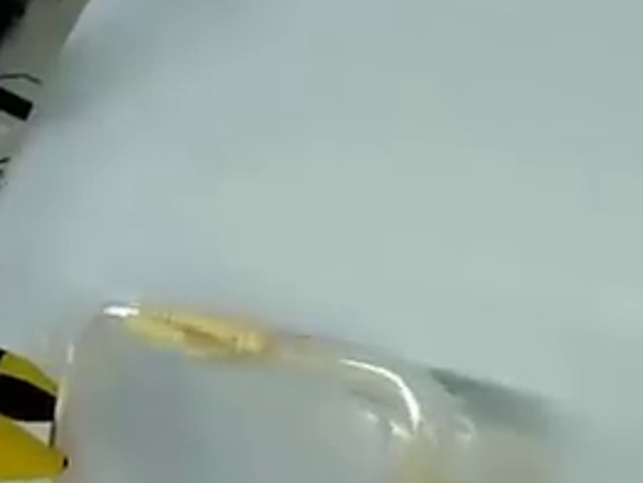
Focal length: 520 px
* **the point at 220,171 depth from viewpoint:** 0.310 m
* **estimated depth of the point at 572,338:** 0.162 m
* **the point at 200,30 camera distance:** 0.402 m
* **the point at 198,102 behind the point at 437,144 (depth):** 0.133 m
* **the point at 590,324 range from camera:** 0.160 m
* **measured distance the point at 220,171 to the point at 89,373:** 0.148 m
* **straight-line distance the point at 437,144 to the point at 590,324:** 0.103 m
